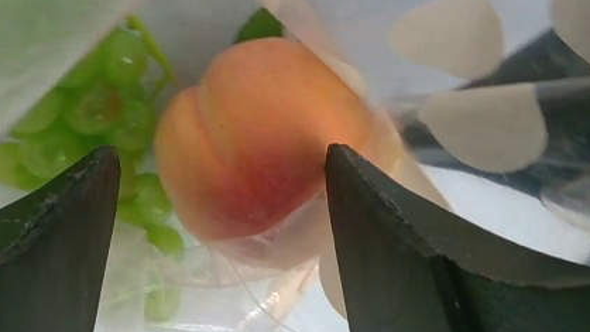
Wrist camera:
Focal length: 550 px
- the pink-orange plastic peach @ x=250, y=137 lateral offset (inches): right 0.3
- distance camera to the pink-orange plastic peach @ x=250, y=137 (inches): 5.7
